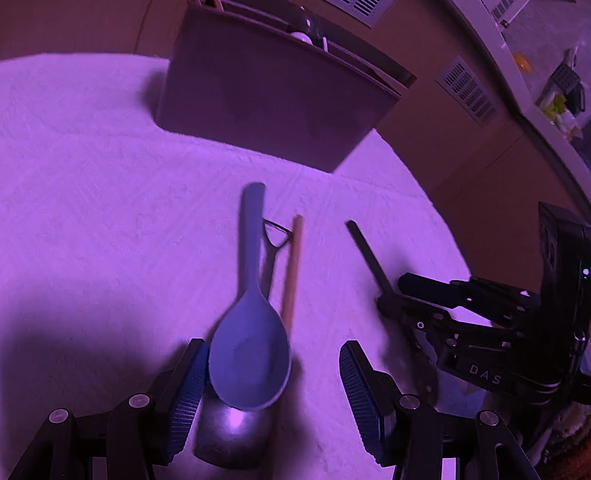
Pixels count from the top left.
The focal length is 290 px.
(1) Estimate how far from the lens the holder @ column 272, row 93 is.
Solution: 0.195 meters
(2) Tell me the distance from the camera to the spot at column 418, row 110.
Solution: 0.514 meters
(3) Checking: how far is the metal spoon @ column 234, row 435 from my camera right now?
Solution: 0.105 meters
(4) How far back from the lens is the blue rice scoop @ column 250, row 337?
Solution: 0.130 meters
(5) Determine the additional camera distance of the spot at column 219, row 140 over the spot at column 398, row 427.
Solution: 0.154 meters
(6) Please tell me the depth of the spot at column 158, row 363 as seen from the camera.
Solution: 0.108 meters
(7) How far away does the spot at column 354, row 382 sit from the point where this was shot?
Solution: 0.095 meters
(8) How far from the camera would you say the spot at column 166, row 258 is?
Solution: 0.140 meters
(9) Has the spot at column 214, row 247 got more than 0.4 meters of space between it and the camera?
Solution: no
